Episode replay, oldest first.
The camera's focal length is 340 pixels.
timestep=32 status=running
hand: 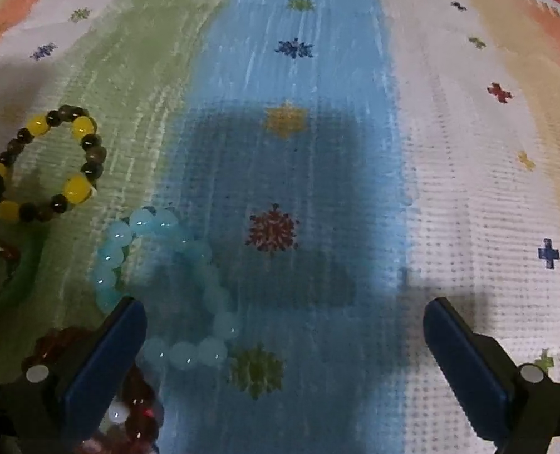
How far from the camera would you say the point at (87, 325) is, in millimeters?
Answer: 126 mm.
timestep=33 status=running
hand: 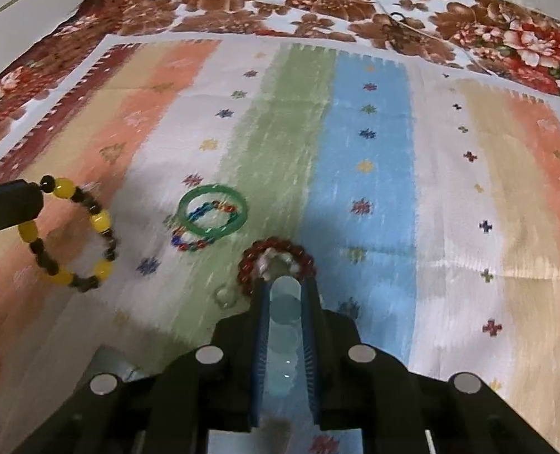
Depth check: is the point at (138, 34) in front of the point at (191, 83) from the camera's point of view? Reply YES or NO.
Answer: NO.
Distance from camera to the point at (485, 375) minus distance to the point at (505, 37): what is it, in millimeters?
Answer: -331 mm.
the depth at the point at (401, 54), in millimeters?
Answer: 549 mm.
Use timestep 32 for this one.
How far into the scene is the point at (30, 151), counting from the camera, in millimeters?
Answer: 159 mm.
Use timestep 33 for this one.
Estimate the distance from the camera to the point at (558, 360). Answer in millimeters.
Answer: 232 mm.
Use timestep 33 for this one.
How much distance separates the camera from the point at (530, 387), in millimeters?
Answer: 223 mm.
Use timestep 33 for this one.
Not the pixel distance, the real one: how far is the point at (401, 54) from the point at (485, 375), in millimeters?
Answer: 551 mm.
